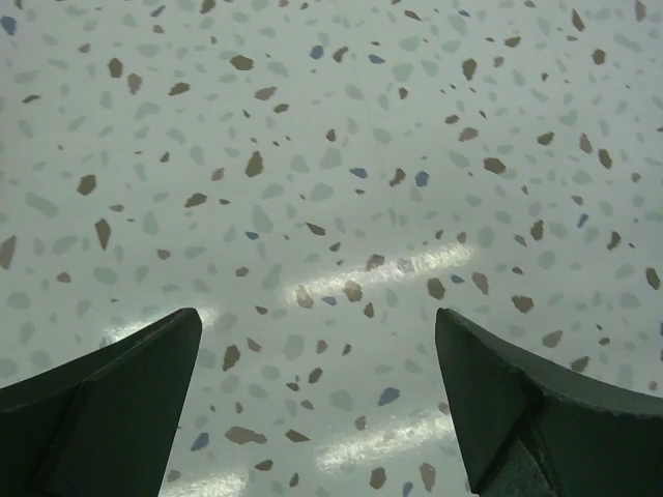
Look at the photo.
If I'm looking through this camera, how far away is the point at (623, 56)? (in cm)
=> 41.0 centimetres
From this vantage point, how far off is the point at (544, 331)? (in cm)
=> 34.2 centimetres
Estimate depth: the point at (182, 210). (in cm)
=> 33.7 centimetres
How far back from the lens is the point at (530, 128)? (in cm)
=> 38.3 centimetres
What's the distance from my viewpoint to the point at (367, 305)? (in cm)
=> 33.4 centimetres
Tell me the distance from the viewpoint to the point at (343, 317). (in cm)
=> 33.0 centimetres
Say the depth of the point at (202, 153). (in cm)
=> 34.9 centimetres
